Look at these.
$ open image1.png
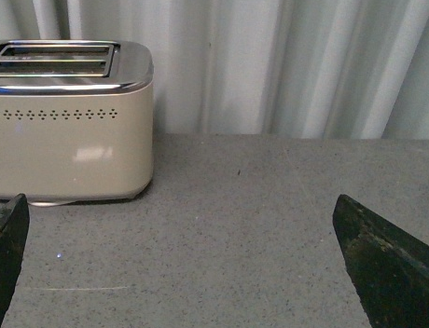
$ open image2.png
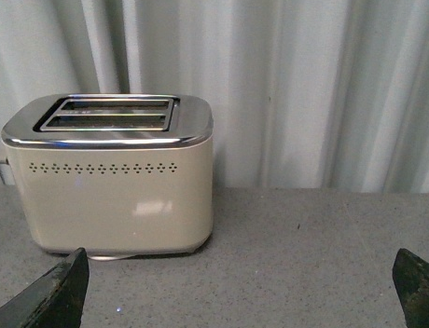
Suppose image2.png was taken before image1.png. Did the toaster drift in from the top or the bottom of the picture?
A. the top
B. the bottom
B
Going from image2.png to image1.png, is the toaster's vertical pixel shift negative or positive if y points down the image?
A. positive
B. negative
B
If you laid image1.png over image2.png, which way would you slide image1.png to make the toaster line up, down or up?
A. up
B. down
B
